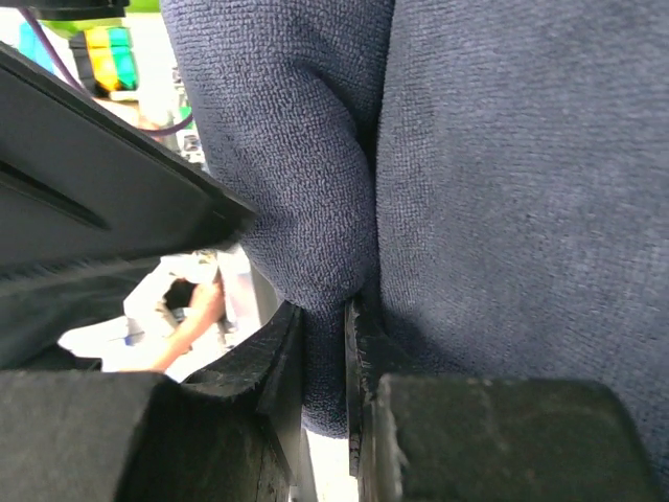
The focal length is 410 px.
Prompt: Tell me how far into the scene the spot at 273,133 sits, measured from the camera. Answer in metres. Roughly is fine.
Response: 0.11 metres

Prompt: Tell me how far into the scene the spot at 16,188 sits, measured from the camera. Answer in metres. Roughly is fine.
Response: 0.09 metres

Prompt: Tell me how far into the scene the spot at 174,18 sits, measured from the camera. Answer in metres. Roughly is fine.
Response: 0.11 metres

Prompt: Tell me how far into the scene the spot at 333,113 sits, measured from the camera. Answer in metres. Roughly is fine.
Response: 0.11 metres

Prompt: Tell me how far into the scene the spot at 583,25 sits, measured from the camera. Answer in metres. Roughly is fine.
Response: 0.06 metres

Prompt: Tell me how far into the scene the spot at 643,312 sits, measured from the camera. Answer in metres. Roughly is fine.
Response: 0.06 metres

